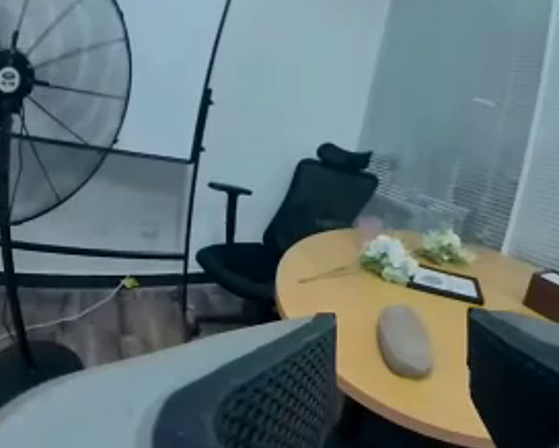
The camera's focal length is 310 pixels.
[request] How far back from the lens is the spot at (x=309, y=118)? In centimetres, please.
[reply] ~184.4 centimetres
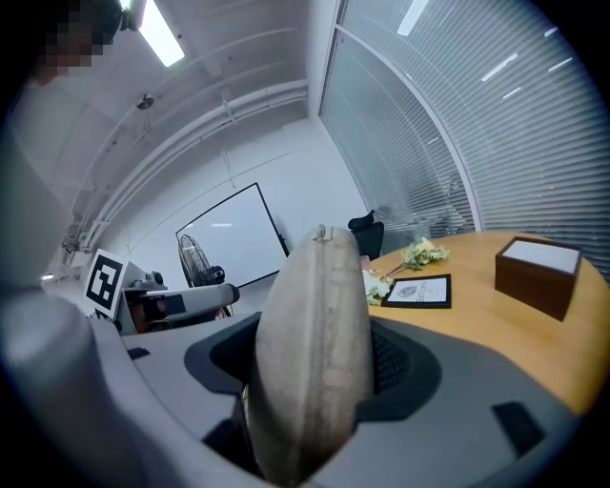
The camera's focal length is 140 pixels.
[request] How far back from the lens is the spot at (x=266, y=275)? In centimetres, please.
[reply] ~136.3 centimetres
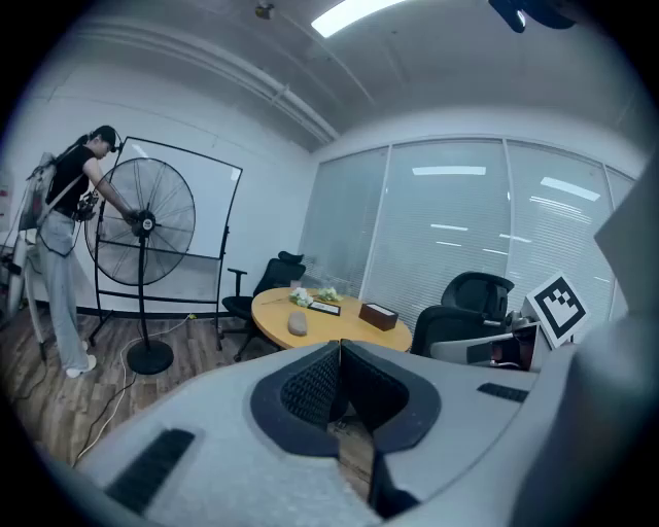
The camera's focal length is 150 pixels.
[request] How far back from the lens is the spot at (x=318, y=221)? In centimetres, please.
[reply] ~191.8 centimetres
